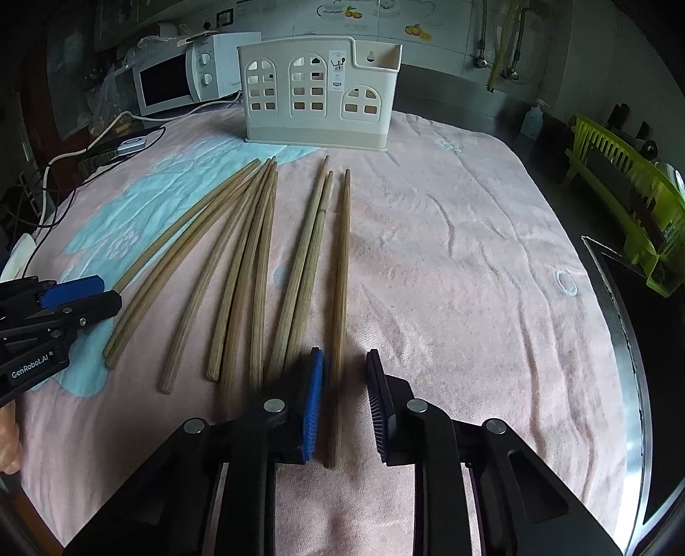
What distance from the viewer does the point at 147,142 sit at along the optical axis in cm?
36.3

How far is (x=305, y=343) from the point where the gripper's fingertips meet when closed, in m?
0.022

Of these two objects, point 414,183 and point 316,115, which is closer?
point 414,183

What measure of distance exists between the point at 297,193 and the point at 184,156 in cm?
22.0

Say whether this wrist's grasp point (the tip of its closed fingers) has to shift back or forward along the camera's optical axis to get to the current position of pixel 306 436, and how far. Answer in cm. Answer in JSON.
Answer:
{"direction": "back", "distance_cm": 6.5}

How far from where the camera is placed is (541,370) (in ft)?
0.403

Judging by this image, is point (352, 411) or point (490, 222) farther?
point (490, 222)

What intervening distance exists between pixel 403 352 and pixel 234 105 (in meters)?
0.752

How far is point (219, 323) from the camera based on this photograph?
0.134 metres

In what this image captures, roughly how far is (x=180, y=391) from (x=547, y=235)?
33.3 cm

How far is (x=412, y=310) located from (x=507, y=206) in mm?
191

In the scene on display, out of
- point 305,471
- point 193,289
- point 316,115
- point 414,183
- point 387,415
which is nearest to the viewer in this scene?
point 387,415

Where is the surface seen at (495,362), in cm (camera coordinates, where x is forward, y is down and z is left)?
(12.8, 4.1, -8.7)

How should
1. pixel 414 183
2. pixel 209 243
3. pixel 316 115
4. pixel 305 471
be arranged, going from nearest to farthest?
pixel 305 471 < pixel 209 243 < pixel 414 183 < pixel 316 115

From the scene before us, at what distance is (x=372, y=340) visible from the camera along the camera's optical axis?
0.135 metres

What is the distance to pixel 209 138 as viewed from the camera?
1.076 ft

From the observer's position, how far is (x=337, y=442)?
10.3 centimetres

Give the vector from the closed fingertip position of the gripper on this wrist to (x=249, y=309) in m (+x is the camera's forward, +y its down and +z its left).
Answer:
(0.014, -0.026, 0.053)

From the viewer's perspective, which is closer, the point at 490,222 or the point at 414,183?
the point at 490,222

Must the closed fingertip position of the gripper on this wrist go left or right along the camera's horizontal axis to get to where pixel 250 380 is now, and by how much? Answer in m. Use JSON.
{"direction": "left", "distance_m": 0.045}

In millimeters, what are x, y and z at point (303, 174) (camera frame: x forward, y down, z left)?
(239, -114, 37)

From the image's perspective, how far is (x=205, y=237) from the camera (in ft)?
0.597

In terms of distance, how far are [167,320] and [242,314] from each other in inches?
2.06

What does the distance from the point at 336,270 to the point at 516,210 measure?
0.216m

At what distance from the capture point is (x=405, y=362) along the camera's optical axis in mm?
128

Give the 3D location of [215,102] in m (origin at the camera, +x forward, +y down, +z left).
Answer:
(0.526, -0.520, 0.349)

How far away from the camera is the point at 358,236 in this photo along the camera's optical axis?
0.185m
